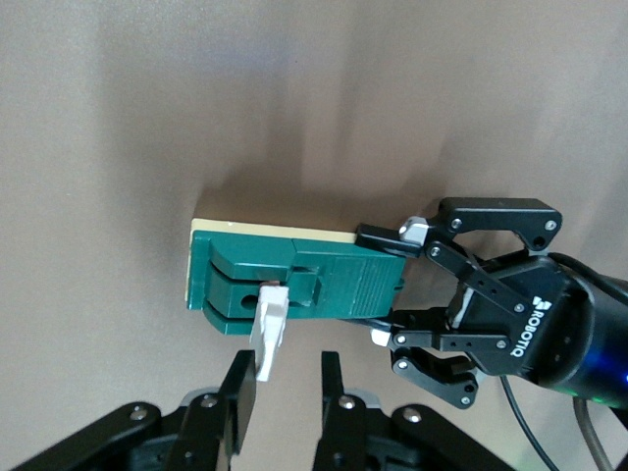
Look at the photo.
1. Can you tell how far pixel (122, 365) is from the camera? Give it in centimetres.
23.2
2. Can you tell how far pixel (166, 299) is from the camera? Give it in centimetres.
22.1
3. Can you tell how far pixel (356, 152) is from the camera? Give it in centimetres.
21.1
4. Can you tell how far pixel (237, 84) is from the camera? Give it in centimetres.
18.2
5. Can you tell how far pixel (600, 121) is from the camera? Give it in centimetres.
24.2
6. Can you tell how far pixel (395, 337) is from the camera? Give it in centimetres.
23.0
